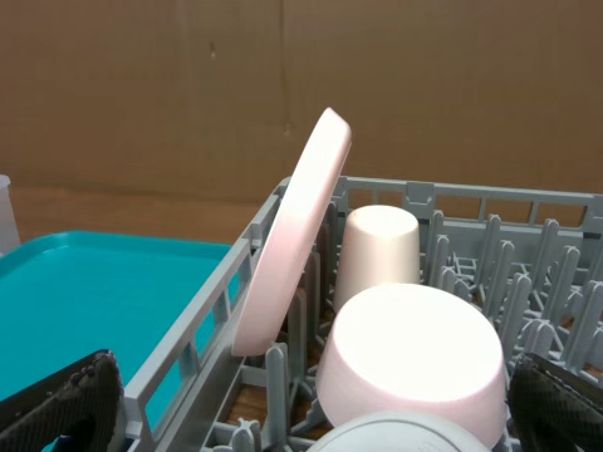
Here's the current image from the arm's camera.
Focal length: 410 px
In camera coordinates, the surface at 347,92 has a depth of 56 centimetres.
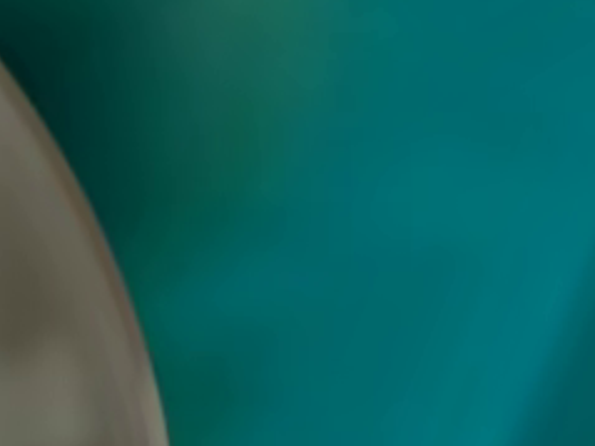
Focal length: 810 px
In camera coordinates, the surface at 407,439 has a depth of 15 centimetres.
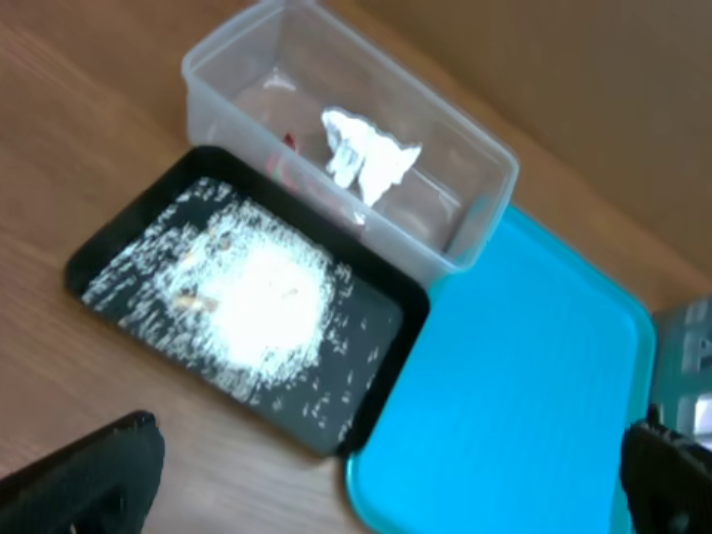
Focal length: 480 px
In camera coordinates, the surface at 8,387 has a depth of 37 centimetres.
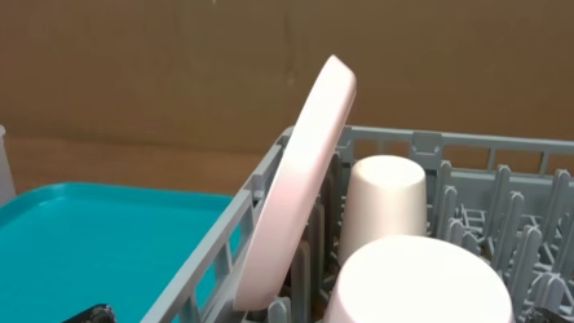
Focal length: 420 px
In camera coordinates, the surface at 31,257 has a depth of 43 centimetres.
